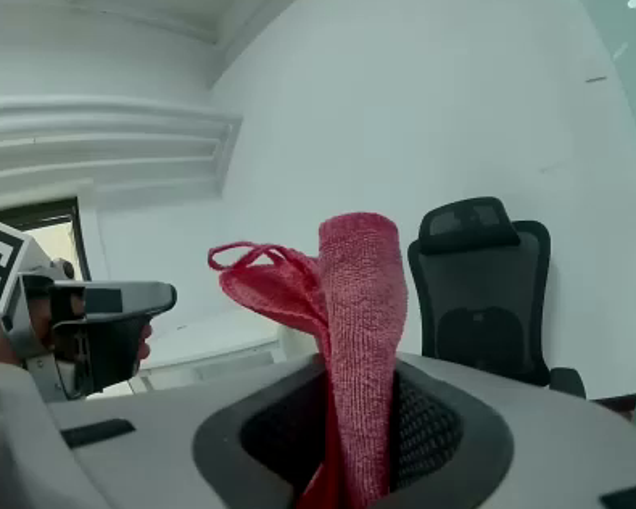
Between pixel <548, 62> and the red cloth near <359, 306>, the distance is 1091 mm.
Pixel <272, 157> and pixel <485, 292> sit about 1351 mm from each other.
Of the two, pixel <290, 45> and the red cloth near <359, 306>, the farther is pixel <290, 45>.
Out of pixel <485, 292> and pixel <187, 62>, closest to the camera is pixel <485, 292>.
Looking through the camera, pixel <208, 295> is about 1824 mm away.
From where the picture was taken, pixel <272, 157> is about 1447 mm away.
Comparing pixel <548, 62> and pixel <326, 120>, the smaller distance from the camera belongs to pixel <548, 62>.
